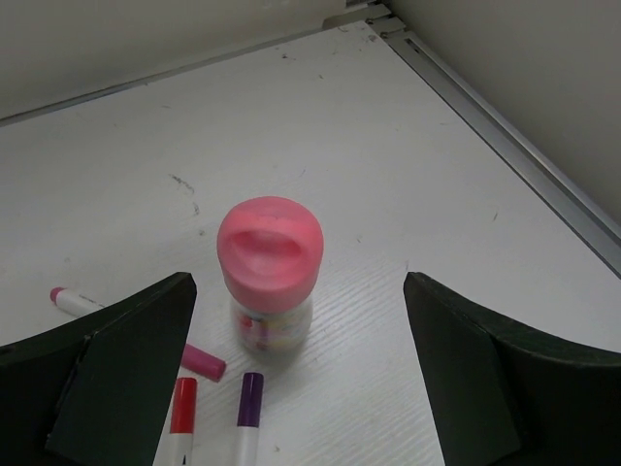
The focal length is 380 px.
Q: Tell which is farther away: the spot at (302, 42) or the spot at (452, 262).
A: spot at (302, 42)
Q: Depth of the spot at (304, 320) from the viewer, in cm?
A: 20.8
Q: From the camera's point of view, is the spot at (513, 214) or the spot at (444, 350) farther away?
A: spot at (513, 214)
